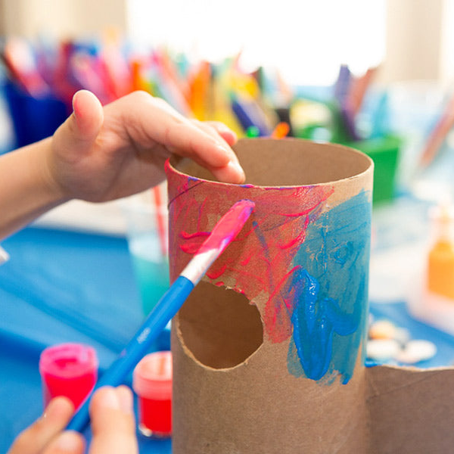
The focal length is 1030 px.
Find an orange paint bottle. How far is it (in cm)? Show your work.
Position in the image: (446, 256)
Edges: (444, 206), (449, 299)
Span in the image = sqrt((449 - 444)^2 + (299 - 206)^2) = 93 px
True span: about 6.3 cm
Depth = focal length * true span / span in the image = 1030 * 6.3 / 93 = 69.8 cm
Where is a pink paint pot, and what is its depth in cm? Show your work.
Position in the image: (154, 394)
Edges: (154, 352), (154, 436)
Span in the image = 436 - 352 = 84 px
True span: about 4.7 cm
Depth = focal length * true span / span in the image = 1030 * 4.7 / 84 = 57.6 cm
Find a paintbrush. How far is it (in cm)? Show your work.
Position in the image: (169, 303)
Edges: (72, 430), (249, 200)
Span in the image = sqrt((249 - 72)^2 + (430 - 200)^2) = 290 px
True span: about 13.1 cm
Depth = focal length * true span / span in the image = 1030 * 13.1 / 290 = 46.5 cm
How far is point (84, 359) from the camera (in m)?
0.588
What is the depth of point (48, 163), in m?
0.561
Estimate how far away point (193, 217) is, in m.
0.495
